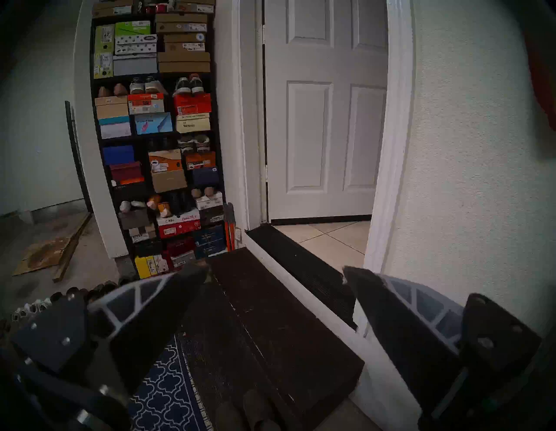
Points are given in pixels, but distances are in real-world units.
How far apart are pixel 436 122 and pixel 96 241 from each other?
3.125 metres

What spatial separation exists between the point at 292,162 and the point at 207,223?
2.544 feet

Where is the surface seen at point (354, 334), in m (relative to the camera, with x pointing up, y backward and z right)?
(-0.405, -0.671, 0.265)

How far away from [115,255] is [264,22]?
6.120ft

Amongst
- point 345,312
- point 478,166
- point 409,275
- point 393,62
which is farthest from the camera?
point 345,312

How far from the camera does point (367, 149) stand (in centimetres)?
118.6

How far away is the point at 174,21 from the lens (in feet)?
3.165

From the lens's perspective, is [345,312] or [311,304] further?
[311,304]

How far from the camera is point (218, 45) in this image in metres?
1.103

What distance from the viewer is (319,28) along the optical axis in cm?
93.3

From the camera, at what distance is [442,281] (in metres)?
0.409

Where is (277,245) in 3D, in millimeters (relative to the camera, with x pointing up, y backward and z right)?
(-168, -1131, 11)

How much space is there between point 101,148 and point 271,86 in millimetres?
994

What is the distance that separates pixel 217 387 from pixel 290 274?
1.787 feet

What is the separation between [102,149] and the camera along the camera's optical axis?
103.9cm

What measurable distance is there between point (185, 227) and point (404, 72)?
1.432 m

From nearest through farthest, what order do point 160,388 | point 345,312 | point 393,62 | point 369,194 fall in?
point 393,62
point 345,312
point 160,388
point 369,194

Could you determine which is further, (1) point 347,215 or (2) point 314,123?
(1) point 347,215

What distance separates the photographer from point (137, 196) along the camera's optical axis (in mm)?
1238

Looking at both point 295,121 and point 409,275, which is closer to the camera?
point 409,275

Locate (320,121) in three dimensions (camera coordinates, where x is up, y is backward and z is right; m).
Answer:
(0.504, -1.112, 0.241)

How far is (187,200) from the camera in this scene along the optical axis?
1408 millimetres

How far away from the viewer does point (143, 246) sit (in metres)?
1.354
